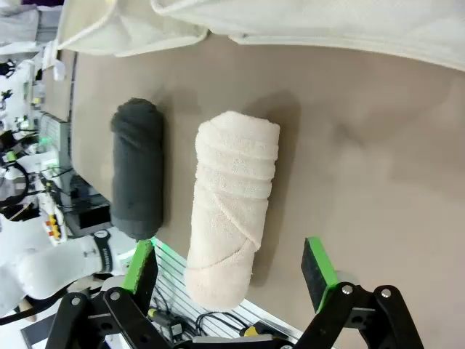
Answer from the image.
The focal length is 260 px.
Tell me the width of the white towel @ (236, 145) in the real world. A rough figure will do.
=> 7 centimeters
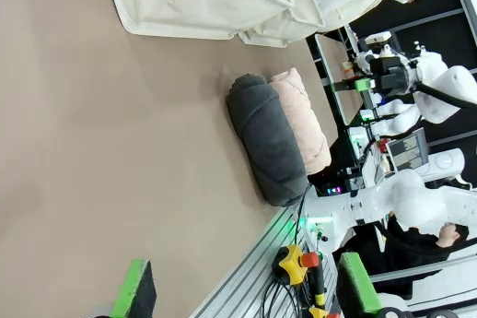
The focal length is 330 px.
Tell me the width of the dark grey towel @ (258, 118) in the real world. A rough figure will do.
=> 7 centimeters
